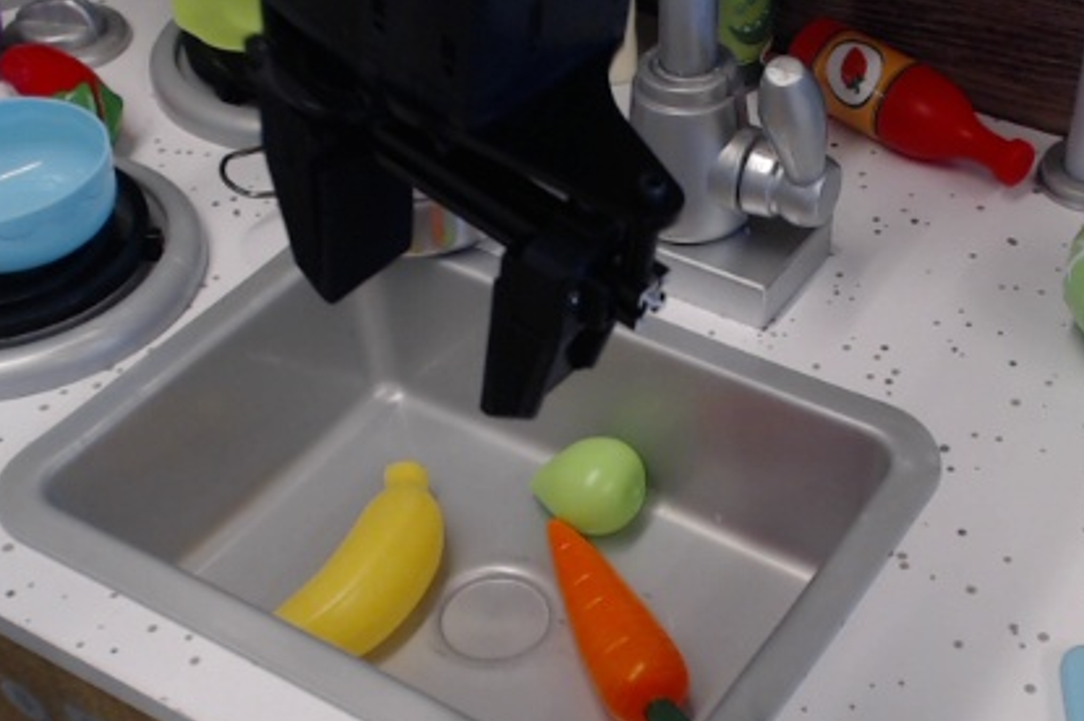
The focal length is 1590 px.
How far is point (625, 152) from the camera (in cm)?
28.9
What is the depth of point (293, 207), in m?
0.328
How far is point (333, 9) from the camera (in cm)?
30.0
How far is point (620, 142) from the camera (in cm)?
29.0
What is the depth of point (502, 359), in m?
0.314
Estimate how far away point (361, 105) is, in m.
0.312
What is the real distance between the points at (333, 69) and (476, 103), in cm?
5.0
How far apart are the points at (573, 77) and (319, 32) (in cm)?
4.8
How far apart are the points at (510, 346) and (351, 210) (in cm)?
5.9
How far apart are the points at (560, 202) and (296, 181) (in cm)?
6.4
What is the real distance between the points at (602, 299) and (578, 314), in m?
0.007
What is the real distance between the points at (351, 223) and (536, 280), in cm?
7.2
